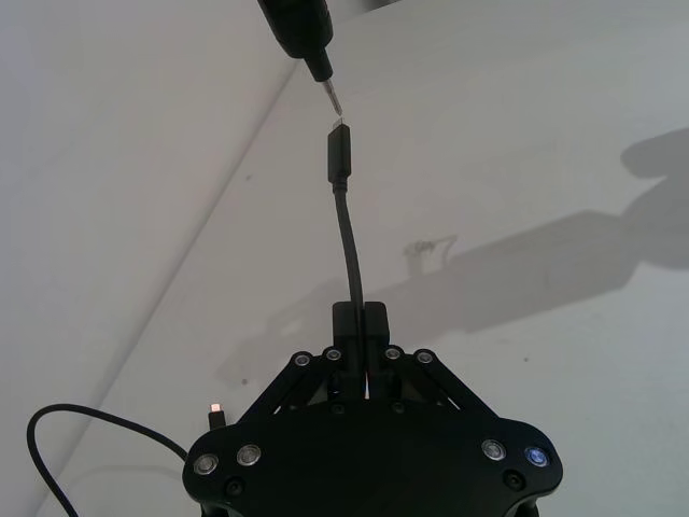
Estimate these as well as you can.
Give me the depth of the small plug at x=218, y=409. I need it in cm. A rough figure will do. Answer: 31
Work out how far the surface at x=236, y=107 is from the camera's viewpoint. I need it in cm. A rough figure will do. Answer: 58
Camera-to-surface at x=609, y=195 range? I need it in cm. A rough figure will do. Answer: 32
What's the range from the camera to the surface at x=53, y=111? I need it in cm. A rough figure will do. Answer: 38
Estimate how far from the lens the surface at x=616, y=331 is. I need it in cm. A rough figure will do. Answer: 25
How much distance separates the camera from the surface at x=427, y=54? I need it in cm. A rough figure will do. Answer: 58
